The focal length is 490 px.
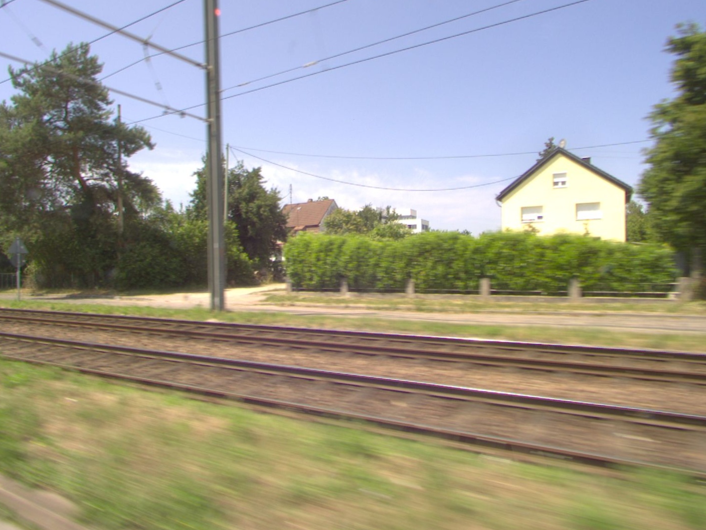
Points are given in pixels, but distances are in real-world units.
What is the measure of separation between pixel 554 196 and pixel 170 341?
40823 millimetres

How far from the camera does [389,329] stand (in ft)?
37.4

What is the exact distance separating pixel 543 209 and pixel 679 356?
1550 inches

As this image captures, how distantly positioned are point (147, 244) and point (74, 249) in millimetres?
6073

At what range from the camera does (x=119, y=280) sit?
97.8 feet

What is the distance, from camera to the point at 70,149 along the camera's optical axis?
27.4 metres

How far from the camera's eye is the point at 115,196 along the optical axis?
33281mm

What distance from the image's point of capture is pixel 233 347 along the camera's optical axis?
9.49 m

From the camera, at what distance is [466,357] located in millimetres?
7974

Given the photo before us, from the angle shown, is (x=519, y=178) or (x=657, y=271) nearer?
(x=657, y=271)

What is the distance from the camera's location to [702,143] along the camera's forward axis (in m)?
15.1

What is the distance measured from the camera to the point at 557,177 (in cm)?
4410

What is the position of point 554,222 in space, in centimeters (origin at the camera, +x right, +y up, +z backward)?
(1781, 361, -4413)

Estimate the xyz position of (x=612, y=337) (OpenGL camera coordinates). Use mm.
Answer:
(4913, -1330, -9474)

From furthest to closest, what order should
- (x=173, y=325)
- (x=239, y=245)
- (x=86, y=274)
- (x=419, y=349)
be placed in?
(x=239, y=245)
(x=86, y=274)
(x=173, y=325)
(x=419, y=349)

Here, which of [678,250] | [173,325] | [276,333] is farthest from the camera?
[678,250]

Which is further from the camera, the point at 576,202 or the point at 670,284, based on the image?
the point at 576,202

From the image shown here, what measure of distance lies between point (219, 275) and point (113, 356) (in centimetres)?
603

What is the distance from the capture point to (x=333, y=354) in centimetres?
895

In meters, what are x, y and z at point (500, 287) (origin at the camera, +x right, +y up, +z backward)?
(5.56, -0.82, -18.66)

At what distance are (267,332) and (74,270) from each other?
27.3 meters

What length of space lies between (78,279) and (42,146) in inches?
380

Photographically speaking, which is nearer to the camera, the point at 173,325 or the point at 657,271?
the point at 173,325
